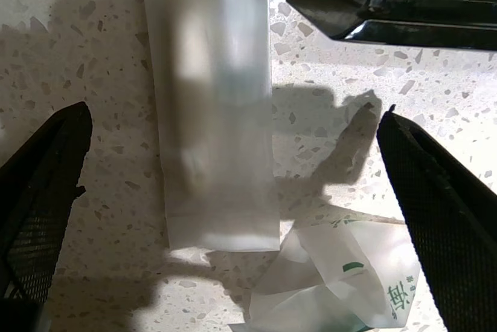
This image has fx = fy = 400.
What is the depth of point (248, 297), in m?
0.17
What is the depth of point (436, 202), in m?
0.09
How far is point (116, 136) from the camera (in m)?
0.14
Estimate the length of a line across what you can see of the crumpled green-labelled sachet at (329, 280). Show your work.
Real span ≈ 5.8 cm
Edge pixels: (260, 278), (416, 284)
Span in the image = √((416 − 260)² + (284 − 278)²) = 156 px
